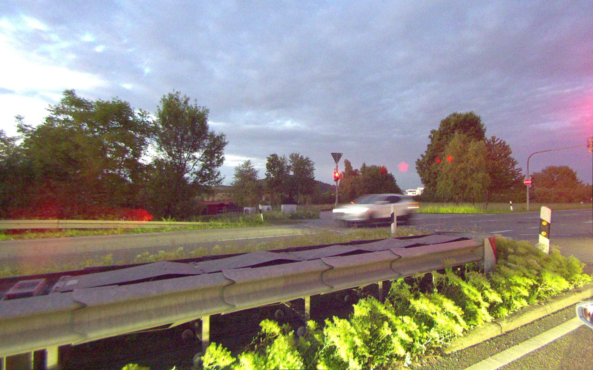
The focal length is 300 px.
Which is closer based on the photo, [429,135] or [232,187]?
[429,135]

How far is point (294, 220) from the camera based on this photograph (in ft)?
55.9

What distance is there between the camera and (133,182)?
53.2 ft

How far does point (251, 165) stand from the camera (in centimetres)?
7484

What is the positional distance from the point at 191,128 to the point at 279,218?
22.7 ft

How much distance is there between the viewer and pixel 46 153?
16791 mm

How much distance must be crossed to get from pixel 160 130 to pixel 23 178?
6.43 meters

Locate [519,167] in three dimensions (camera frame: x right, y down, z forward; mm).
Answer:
(26671, -2324, 36781)

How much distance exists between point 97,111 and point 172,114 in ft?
10.9

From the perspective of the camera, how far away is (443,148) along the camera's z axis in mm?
38031

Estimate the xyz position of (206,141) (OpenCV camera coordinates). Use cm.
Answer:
(-516, -243, 1696)

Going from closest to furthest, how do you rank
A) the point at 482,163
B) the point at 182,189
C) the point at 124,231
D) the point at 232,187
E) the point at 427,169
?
the point at 124,231 → the point at 182,189 → the point at 482,163 → the point at 427,169 → the point at 232,187

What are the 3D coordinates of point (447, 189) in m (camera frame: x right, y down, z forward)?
(16.69, 0.25, 33.98)

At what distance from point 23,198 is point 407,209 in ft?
60.3

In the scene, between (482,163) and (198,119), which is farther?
(482,163)

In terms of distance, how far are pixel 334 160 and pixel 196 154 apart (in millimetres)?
8754

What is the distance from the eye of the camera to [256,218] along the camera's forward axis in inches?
717

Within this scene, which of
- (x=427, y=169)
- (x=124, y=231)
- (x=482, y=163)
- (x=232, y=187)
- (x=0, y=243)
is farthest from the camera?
(x=232, y=187)

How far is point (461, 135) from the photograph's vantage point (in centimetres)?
3347

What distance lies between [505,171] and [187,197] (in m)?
35.4

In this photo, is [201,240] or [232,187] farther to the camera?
[232,187]

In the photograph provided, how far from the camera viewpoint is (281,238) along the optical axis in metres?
10.7

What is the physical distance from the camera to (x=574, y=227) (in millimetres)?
13264
